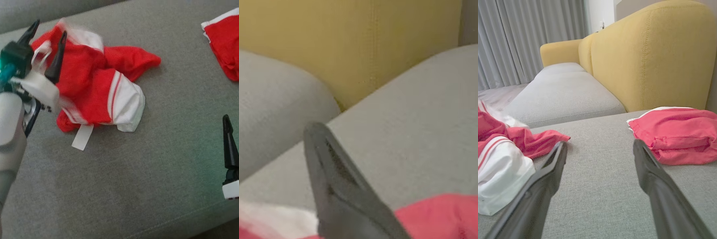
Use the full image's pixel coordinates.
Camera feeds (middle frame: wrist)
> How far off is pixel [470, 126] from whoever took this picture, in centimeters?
43.1 cm
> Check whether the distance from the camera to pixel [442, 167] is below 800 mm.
yes
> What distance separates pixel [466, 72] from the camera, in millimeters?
557 mm
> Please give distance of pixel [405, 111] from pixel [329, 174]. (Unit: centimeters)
38.4 cm
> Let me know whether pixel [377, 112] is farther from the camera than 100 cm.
no
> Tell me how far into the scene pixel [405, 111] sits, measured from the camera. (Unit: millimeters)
471 mm
